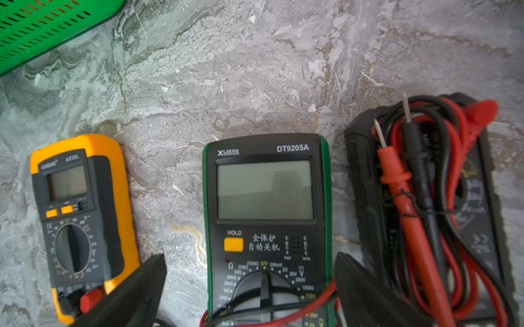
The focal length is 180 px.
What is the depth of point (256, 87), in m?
0.154
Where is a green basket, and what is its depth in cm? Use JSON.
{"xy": [39, 25], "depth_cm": 16.0}
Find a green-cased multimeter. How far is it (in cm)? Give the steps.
Position in the image: (266, 174)
Edges: (205, 227), (331, 221)
Size in the image = √((331 − 205)² + (227 − 221)²) = 126 px
Actual size ≈ 8.4 cm
Depth = focal length × actual size / size in the image = 180 × 8.4 / 126 = 12.0 cm
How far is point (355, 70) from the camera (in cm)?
13.9
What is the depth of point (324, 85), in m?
0.144
